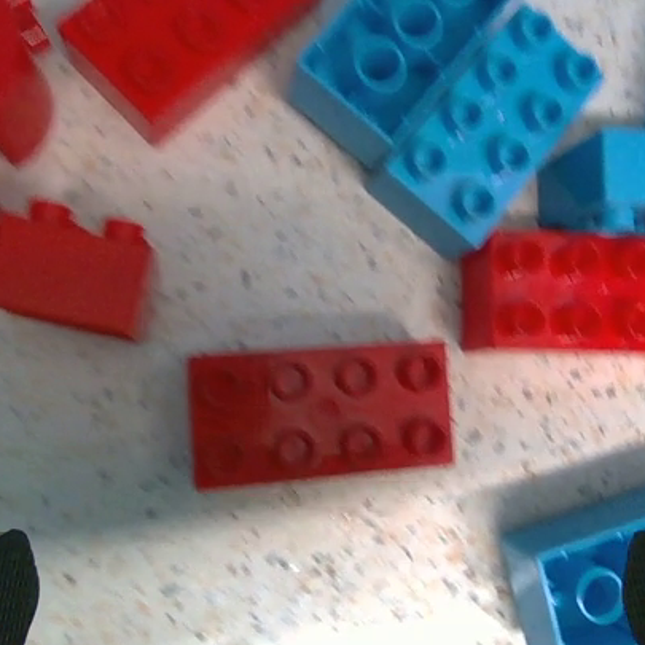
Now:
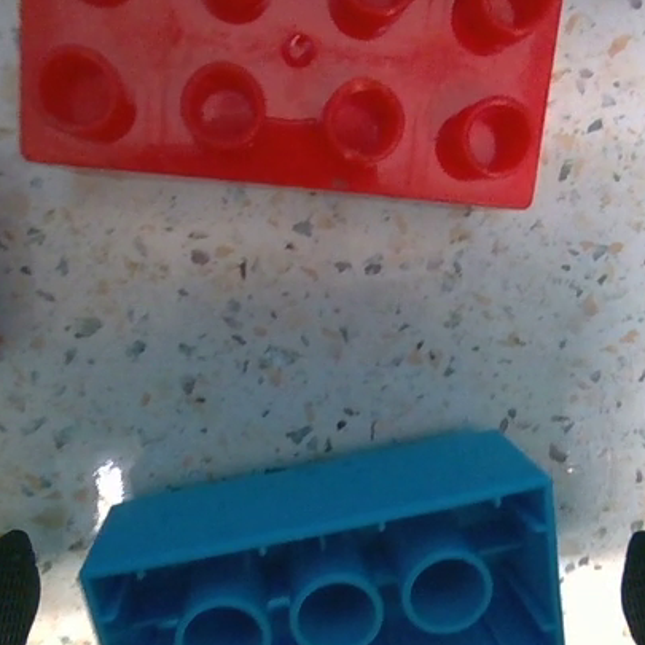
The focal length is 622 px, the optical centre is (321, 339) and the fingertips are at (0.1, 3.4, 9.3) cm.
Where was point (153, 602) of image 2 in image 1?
[565, 575]
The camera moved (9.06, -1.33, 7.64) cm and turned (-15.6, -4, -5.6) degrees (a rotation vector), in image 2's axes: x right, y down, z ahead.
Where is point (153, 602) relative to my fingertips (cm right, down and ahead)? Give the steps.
Same point in image 1: (565, 575)
Lens distortion: small
With the camera's turn undone = (565, 575) rotated by (15.6, 4, 5.6) degrees = (583, 423)
Shift in x = 583 − 153 = 430 px
Pixels from centre = 583 − 321 = 262 px
Depth = (focal length × move right − pixels from centre × move ahead) / shift = (622 × 9.06 − 262 × 7.64) / 430 = (5635.32 − 2001.68) / 430 = 3633.64 / 430 = 8.5 cm
Right of the camera = (x − centre x) × depth / focal length = (153 − 321) × 8.5 / 622 = -2.3 cm
Down from the camera = (y − centre y) × depth / focal length = (602 − 339) × 8.5 / 622 = 3.6 cm
From the fingertips = (right, down, depth) − fingertips = (-2.3, 3.6, 8.5) − (0.1, 3.4, 9.3) = (-2.4, 0.2, -0.8) cm
If I closed now, would that point be between the fingertips? maybe
